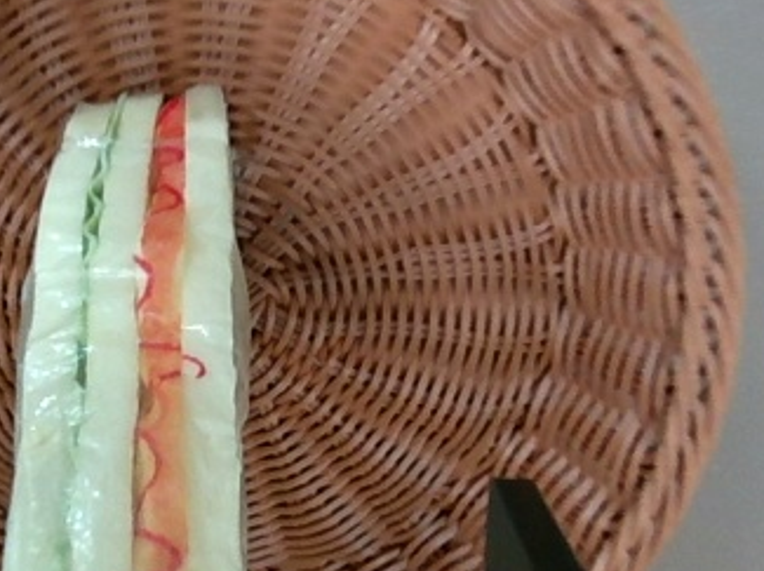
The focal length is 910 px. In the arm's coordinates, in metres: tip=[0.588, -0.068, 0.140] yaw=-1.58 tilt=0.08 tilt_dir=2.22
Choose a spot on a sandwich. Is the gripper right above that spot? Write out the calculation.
Sandwich: pixel (135, 402)
Spot straight below the gripper: (250, 387)
Offset right in the picture ≈ -0.025 m
Offset up in the picture ≈ 0.000 m
Picture right, in the arm's axes = (cos(yaw), sin(yaw)) = (cos(-1.58), sin(-1.58)) = (-0.009, -1.000)
Picture up, in the arm's axes = (-sin(yaw), cos(yaw)) = (1.000, -0.009)
Move = offset right × picture right + offset up × picture up = -0.025 × (-0.009, -1.000) + 0.000 × (1.000, -0.009) = (0.000, 0.025) m
Goal = tip + move = (0.588, -0.068) + (0.000, 0.025) = (0.588, -0.043) m
Length of the move = √(0.000² + 0.025²) = 0.025 m
Lined up (within 0.02 m)? 0.025 ≥ 0.02, so no
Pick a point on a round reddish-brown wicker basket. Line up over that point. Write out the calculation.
Round reddish-brown wicker basket: pixel (476, 215)
Spot straight below the gripper: (250, 387)
Offset right in the picture ≈ 0.061 m
Offset up in the picture ≈ 0.023 m
Picture right, in the arm's axes = (cos(yaw), sin(yaw)) = (cos(-1.58), sin(-1.58)) = (-0.009, -1.000)
Picture up, in the arm's axes = (-sin(yaw), cos(yaw)) = (1.000, -0.009)
Move = offset right × picture right + offset up × picture up = 0.061 × (-0.009, -1.000) + 0.023 × (1.000, -0.009) = (0.022, -0.061) m
Goal = tip + move = (0.588, -0.068) + (0.022, -0.061) = (0.610, -0.129) m
Length of the move = √(0.022² + (-0.061)²) = 0.065 m
Lined up before the move (within 0.02 m)? 0.065 ≥ 0.02, so no
